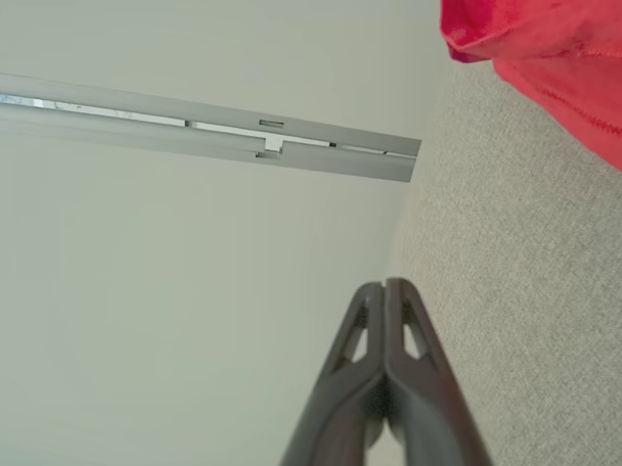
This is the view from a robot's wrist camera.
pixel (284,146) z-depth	778 millimeters.
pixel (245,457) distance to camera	1217 millimeters.
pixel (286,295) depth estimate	936 millimeters.
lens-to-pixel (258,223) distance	849 millimeters.
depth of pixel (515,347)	239 millimeters.
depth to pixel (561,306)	208 millimeters.
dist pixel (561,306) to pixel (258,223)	671 millimeters.
